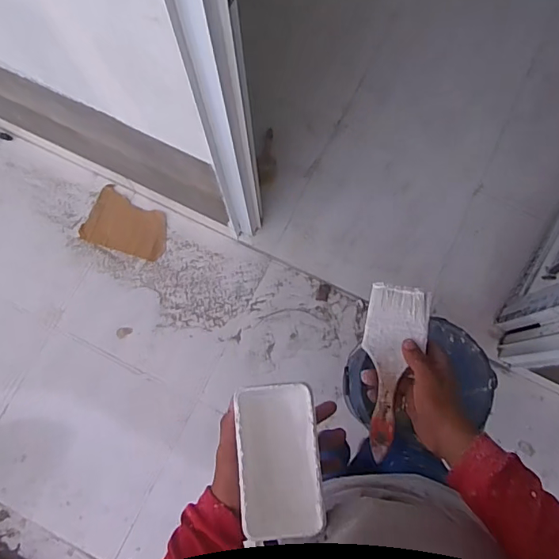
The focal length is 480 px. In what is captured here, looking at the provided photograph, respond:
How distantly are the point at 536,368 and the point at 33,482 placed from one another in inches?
57.95

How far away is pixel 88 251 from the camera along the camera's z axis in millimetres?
1551

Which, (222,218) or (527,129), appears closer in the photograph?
(222,218)

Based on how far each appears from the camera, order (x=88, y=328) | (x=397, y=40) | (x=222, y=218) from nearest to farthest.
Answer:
(x=222, y=218) < (x=88, y=328) < (x=397, y=40)

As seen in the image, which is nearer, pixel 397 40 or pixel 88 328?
pixel 88 328

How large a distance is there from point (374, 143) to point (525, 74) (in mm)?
624

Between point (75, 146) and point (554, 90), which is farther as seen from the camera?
point (554, 90)

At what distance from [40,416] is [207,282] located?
648mm

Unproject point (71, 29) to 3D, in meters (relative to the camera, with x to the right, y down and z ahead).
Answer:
(-0.344, -0.414, 0.791)

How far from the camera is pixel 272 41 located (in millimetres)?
1613

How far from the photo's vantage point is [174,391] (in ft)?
4.80

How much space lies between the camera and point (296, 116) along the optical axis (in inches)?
61.35

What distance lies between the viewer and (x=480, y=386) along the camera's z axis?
41.93 inches

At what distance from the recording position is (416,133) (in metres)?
1.59

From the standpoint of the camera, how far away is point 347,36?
1688 millimetres

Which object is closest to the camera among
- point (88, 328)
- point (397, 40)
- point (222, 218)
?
point (222, 218)

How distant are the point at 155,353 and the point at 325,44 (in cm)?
115.3

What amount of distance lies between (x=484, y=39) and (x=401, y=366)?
1672 millimetres

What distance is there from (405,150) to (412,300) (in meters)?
1.10

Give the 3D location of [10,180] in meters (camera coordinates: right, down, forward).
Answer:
(-0.904, -0.331, 1.604)

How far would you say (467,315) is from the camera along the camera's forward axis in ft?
4.71

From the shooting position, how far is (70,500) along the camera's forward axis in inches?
55.93

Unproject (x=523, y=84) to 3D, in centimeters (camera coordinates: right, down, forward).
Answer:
(84.9, -67.9, 165.9)
